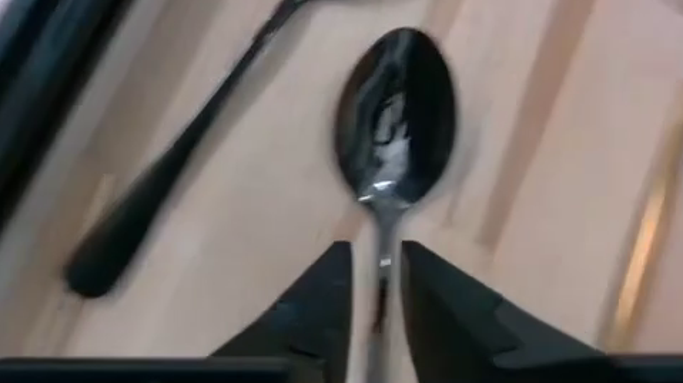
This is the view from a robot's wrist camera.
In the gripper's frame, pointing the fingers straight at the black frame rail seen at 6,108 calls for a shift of 0.101 m to the left and 0.032 m up.
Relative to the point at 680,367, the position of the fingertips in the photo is higher.
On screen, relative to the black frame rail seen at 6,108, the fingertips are lower.
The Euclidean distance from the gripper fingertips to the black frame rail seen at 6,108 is 0.110 m.
